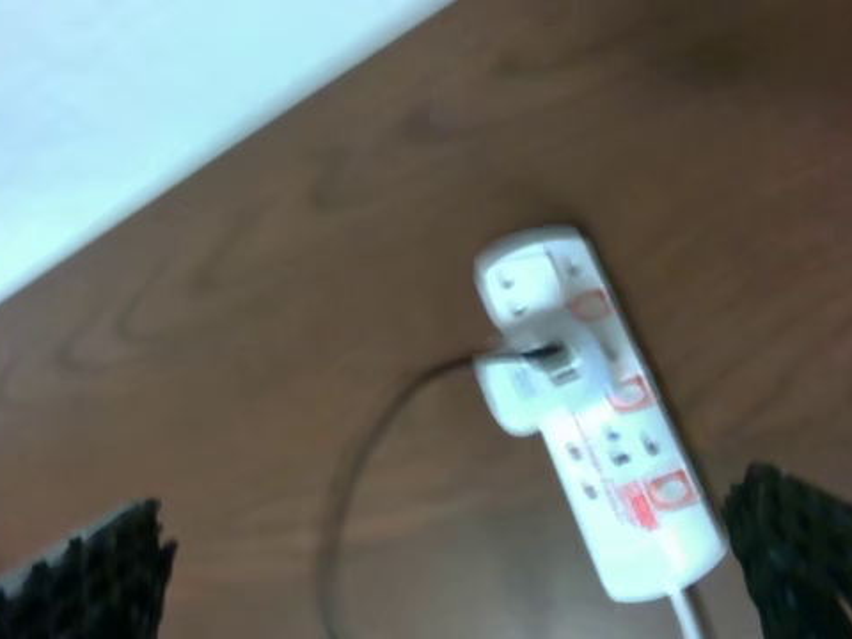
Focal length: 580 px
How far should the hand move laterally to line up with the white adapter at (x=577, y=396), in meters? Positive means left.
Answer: -0.08
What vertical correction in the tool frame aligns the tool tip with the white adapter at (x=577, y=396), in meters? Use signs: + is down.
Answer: 0.09
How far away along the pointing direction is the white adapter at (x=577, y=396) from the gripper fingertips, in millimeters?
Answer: 183
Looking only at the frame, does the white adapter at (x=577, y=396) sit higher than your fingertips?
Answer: yes
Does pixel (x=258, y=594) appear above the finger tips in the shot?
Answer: no
